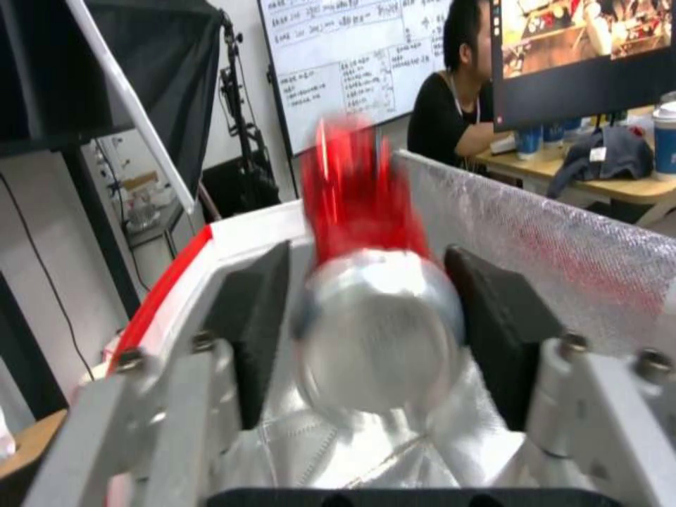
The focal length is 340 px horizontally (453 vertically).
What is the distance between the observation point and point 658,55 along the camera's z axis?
0.90m

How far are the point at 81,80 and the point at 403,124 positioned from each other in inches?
84.19

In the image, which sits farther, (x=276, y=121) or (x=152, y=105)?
(x=276, y=121)

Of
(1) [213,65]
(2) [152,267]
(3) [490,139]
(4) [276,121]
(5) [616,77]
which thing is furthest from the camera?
(4) [276,121]

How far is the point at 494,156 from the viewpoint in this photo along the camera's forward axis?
1315mm

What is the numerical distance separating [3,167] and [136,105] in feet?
1.03

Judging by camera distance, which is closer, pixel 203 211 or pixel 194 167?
pixel 194 167

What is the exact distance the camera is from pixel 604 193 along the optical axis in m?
0.87

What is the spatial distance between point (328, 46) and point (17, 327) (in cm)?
205.2

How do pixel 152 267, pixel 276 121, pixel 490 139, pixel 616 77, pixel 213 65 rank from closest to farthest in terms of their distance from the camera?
pixel 616 77, pixel 213 65, pixel 490 139, pixel 152 267, pixel 276 121

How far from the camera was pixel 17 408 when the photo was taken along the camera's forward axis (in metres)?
0.67

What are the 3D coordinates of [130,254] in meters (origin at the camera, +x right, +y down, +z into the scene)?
(-0.952, 0.001, 1.543)

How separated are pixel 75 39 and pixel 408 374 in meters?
1.32

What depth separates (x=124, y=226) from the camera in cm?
160.6

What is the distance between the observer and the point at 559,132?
3.781 ft

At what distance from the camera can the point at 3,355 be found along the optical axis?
2.192ft

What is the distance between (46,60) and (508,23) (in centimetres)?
130.4

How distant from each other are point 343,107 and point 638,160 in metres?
1.81

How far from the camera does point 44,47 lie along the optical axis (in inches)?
35.07

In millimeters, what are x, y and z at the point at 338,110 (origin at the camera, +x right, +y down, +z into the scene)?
(-13, -757, 2411)

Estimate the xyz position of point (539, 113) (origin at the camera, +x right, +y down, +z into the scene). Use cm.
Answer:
(61.9, -32.7, 105.5)

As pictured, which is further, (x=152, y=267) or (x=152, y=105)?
(x=152, y=267)

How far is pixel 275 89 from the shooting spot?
7.409ft
